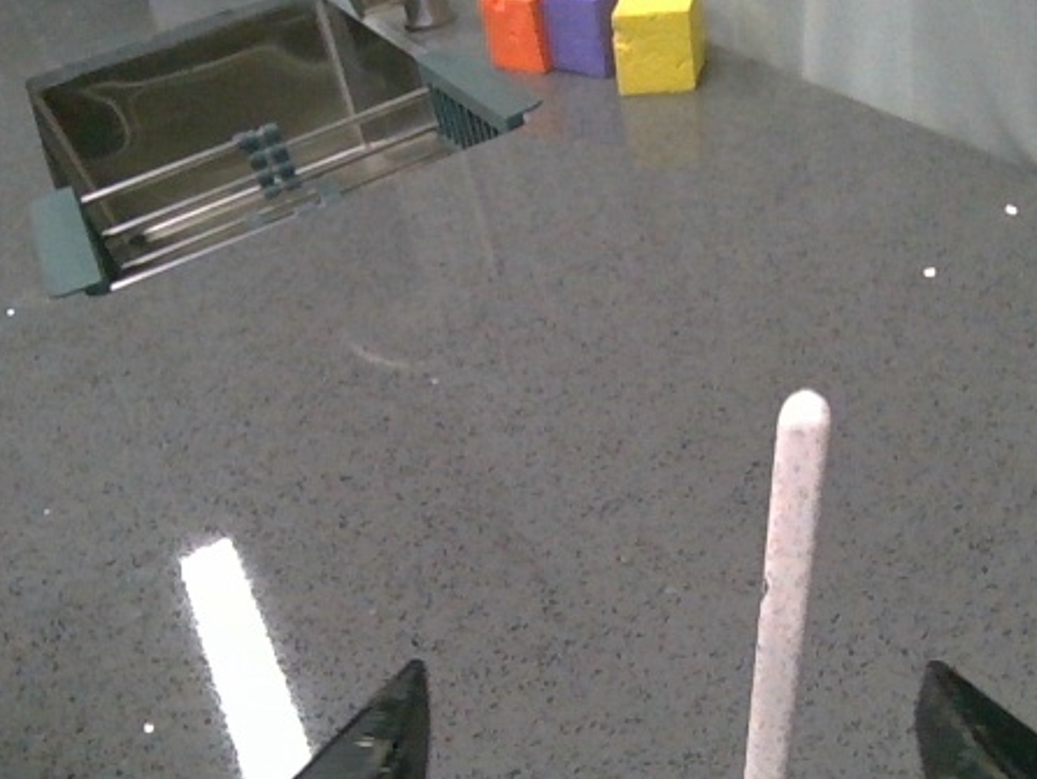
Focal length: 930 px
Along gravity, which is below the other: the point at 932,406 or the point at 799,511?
the point at 932,406
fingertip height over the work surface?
8.2in
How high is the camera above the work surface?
11.5in
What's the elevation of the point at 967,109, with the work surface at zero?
0.7in
